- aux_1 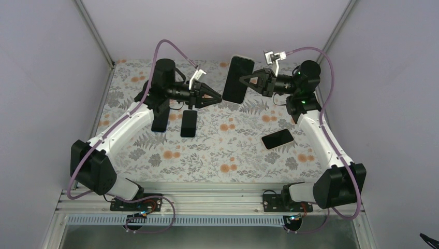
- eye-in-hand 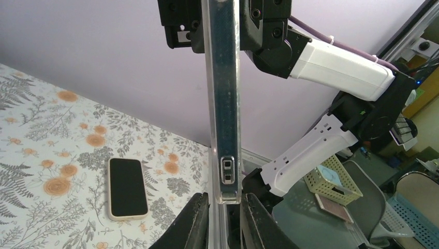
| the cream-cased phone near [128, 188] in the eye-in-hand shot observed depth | 46.9 cm |
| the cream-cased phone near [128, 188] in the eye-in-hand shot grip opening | 7.5 cm |
